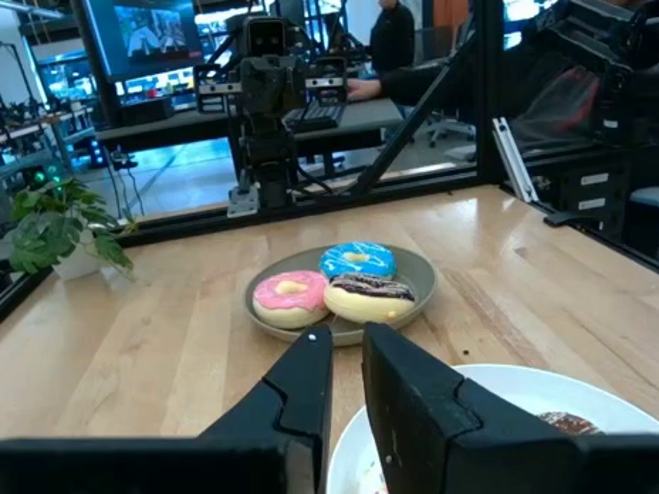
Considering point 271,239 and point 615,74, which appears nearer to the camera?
point 271,239

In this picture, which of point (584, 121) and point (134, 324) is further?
point (584, 121)

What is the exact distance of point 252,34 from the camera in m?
0.551

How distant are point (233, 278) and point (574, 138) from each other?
681 mm

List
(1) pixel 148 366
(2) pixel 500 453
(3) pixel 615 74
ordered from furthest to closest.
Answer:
(3) pixel 615 74 > (1) pixel 148 366 > (2) pixel 500 453

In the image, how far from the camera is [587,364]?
0.357 meters

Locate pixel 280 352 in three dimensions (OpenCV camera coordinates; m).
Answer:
(-0.045, 0.097, 0.417)

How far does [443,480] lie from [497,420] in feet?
0.035

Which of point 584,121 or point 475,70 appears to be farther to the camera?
point 584,121

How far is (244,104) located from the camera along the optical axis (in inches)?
20.69

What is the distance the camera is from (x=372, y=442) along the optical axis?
301 mm

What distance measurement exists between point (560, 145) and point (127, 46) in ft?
3.375

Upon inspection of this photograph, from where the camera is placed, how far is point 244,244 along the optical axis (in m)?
0.677

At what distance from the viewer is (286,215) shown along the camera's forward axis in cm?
76.2

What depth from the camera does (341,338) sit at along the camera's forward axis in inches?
15.66

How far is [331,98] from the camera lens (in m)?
0.575

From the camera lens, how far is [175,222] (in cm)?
78.0

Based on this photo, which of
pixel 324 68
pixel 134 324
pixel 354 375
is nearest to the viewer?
pixel 354 375

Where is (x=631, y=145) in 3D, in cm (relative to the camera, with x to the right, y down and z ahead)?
(51.2, -17.3, 81.6)

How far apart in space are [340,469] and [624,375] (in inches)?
8.64

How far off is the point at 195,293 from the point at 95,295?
14.3 cm

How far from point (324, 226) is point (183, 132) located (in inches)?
24.98

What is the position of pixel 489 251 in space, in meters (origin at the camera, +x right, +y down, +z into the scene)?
(0.187, 0.006, 0.555)
